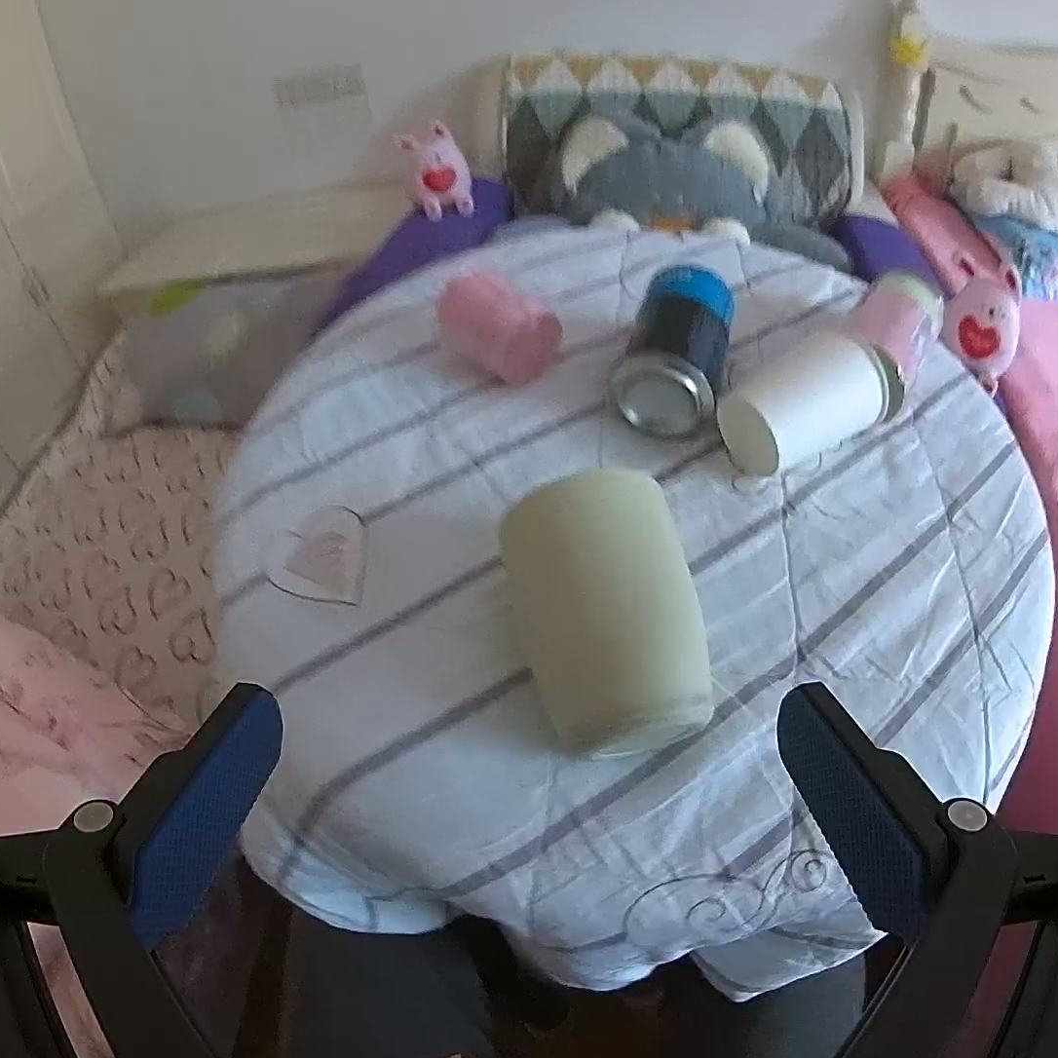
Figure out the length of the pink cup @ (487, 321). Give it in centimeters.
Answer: 9cm or so.
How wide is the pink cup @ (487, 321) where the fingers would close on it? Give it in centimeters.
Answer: 5cm or so.
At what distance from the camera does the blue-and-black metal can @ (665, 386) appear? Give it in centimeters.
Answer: It's 33cm away.
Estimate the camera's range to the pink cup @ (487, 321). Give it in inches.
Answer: 15in from the camera.
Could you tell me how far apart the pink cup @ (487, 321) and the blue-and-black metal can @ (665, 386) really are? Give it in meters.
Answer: roughly 0.12m
